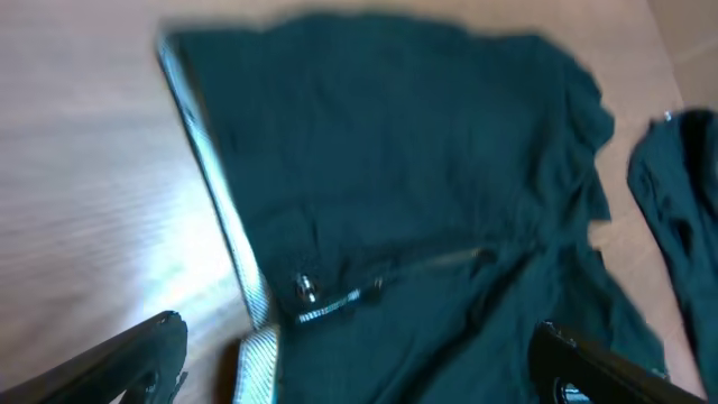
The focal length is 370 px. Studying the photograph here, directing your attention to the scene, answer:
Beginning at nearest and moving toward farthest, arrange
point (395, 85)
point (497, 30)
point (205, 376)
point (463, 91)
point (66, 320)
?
point (66, 320), point (205, 376), point (395, 85), point (463, 91), point (497, 30)

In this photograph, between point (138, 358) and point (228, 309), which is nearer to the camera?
point (138, 358)

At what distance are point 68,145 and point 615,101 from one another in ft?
2.21

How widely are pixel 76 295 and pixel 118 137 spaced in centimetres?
8.7

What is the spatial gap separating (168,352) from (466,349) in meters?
0.24

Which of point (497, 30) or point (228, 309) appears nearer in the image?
point (228, 309)

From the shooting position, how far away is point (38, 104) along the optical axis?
0.19 metres

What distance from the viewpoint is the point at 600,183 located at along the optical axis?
464mm

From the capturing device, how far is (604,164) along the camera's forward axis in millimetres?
500

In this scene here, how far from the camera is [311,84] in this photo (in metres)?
0.27

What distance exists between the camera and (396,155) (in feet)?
0.99

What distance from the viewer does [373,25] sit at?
1.036 ft

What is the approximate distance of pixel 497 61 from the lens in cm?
40.6

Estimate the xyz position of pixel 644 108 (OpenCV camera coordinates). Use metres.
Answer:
(0.488, -0.163, 0.620)

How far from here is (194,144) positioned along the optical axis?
22.4cm

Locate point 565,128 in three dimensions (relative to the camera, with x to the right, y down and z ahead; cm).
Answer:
(25.1, -9.1, 44.4)

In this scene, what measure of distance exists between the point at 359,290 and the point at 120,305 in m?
0.14

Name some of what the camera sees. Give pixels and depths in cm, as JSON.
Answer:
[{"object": "garment", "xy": [405, 168], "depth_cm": 30.4}]
